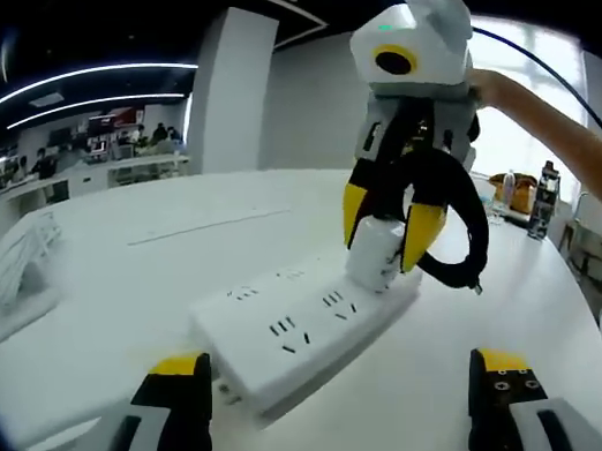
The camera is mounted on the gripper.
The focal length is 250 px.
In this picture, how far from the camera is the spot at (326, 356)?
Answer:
12.9 cm.
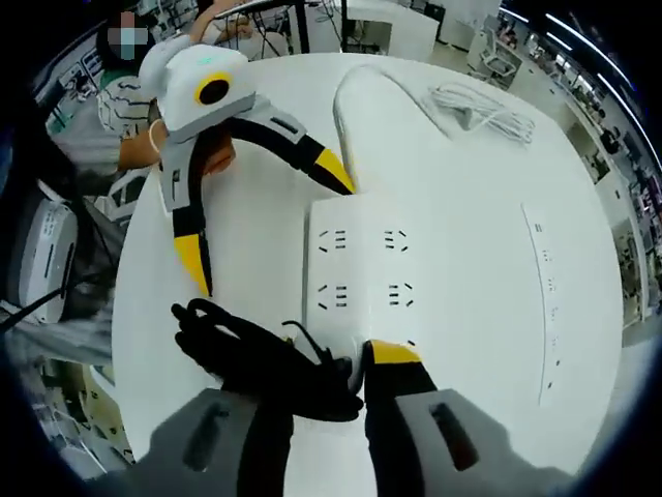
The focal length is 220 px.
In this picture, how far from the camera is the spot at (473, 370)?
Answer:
15.7 cm.
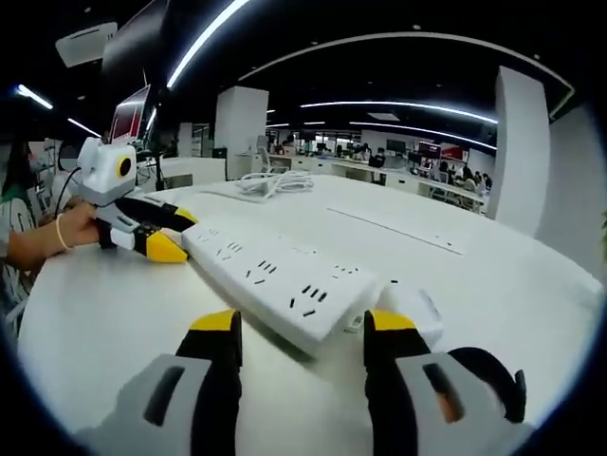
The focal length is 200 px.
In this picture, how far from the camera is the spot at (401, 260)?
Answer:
23.6 cm.
